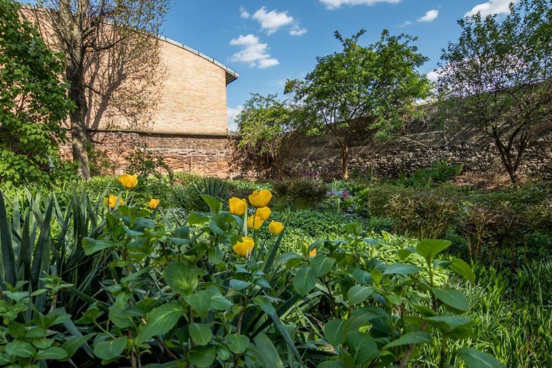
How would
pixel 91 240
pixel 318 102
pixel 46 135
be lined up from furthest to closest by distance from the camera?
1. pixel 318 102
2. pixel 46 135
3. pixel 91 240

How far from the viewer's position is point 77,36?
9.88 m

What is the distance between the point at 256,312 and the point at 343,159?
41.0 feet

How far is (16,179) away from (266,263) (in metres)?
4.99

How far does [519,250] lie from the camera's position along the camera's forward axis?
3396mm

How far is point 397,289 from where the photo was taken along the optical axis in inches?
28.8

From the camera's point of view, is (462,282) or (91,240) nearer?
(91,240)

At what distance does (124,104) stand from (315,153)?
922cm

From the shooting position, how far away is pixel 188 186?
7445 mm

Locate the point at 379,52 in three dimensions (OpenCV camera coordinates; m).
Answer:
(4.15, -5.26, 11.49)

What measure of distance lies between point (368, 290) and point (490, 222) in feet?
11.7

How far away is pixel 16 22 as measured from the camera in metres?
4.59

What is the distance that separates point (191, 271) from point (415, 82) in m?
12.7

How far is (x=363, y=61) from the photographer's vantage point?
1163 centimetres

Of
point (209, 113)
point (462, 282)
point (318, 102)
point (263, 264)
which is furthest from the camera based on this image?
point (209, 113)

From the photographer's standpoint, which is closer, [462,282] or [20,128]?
[462,282]

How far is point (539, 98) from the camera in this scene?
699 cm

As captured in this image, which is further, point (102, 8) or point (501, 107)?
point (102, 8)

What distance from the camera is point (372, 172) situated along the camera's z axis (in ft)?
40.1

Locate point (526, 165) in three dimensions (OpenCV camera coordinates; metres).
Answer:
(7.70, -0.56, 8.82)

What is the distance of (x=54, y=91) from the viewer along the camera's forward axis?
15.7ft

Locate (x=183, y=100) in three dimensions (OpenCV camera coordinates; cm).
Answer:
(-486, -437, 1503)

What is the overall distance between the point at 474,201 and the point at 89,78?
15.3 meters
